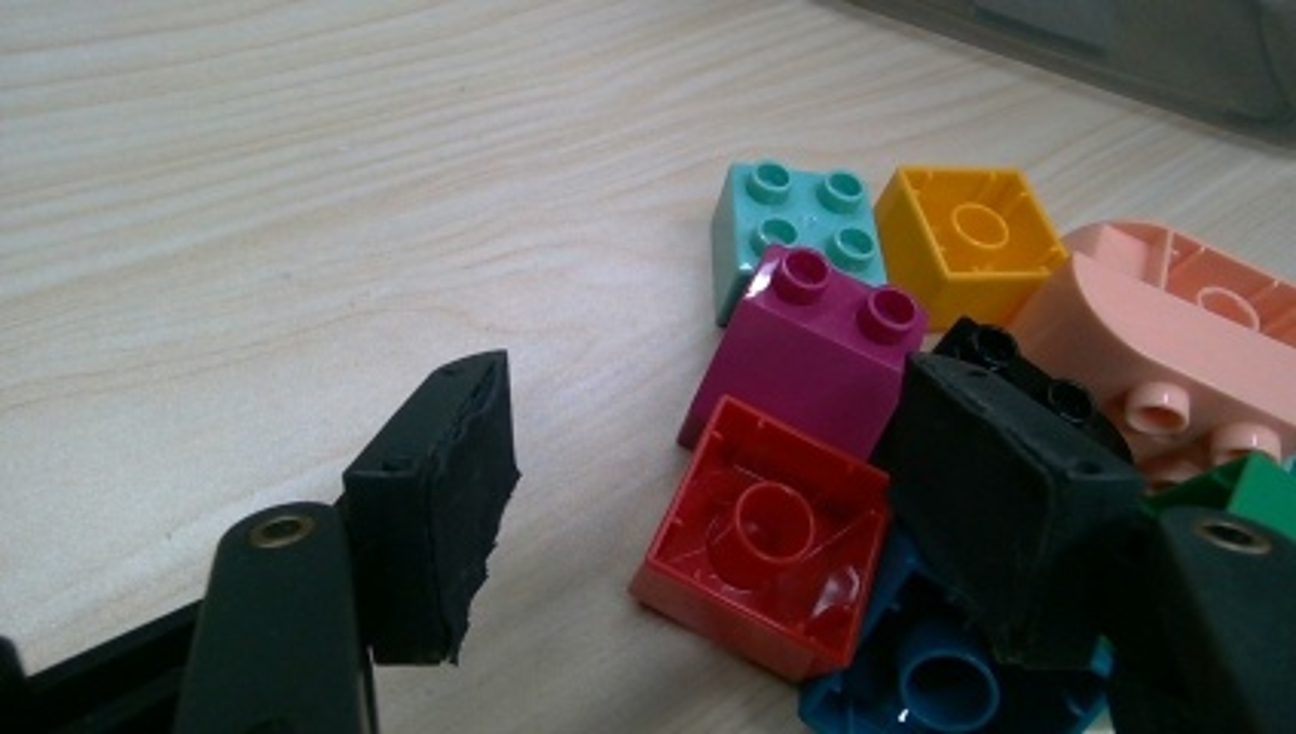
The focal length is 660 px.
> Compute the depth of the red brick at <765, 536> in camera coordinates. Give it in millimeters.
107
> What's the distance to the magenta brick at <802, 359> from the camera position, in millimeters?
114
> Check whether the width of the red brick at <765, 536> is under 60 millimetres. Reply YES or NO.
YES
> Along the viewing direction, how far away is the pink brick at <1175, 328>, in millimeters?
121
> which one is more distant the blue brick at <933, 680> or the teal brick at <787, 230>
teal brick
